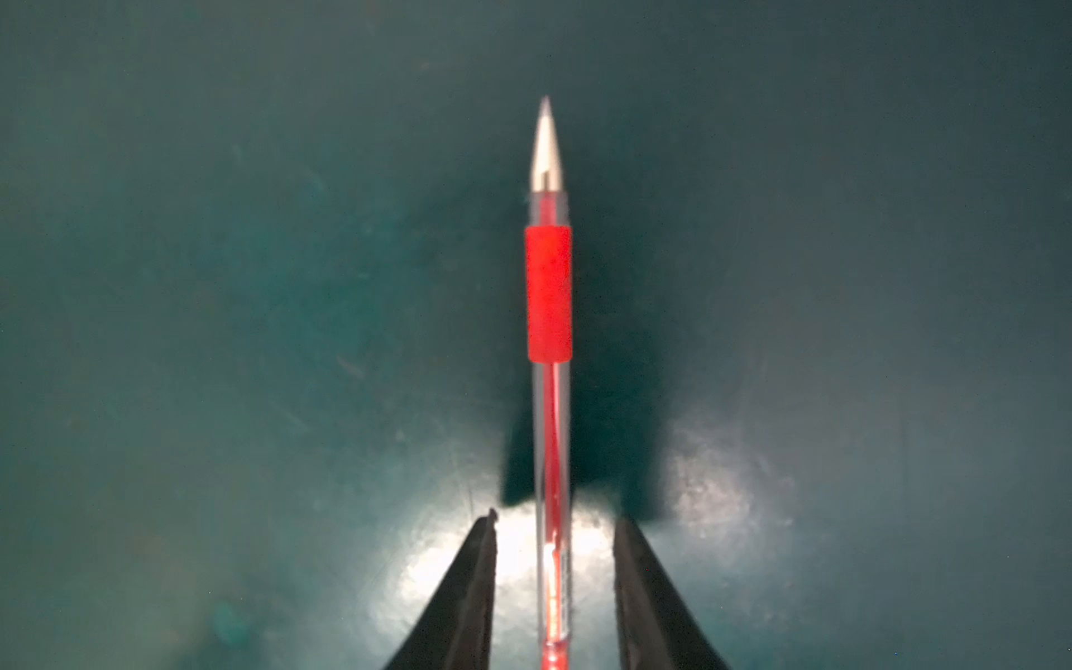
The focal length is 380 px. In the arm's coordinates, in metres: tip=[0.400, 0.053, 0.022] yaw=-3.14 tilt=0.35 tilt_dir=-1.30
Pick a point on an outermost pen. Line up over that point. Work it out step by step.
Outermost pen: pixel (549, 233)
Going straight down, the gripper lands at: (551, 529)
Error right in the image ≈ -0.001 m
Error up in the image ≈ 0.072 m
Image right, in the arm's axes = (cos(yaw), sin(yaw)) = (cos(-3.14), sin(-3.14)) = (-1.000, -0.002)
Image up, in the arm's axes = (-sin(yaw), cos(yaw)) = (0.002, -1.000)
Move = error right · image right + error up · image up = -0.001 · (-1.000, -0.002) + 0.072 · (0.002, -1.000) = (0.001, -0.072) m
Target = tip + move = (0.400, 0.053) + (0.001, -0.072) = (0.401, -0.019) m
Distance to move = √(0.001² + (-0.072)²) = 0.072 m
Lined up before moving (within 0.02 m)? 0.072 ≥ 0.02, so no
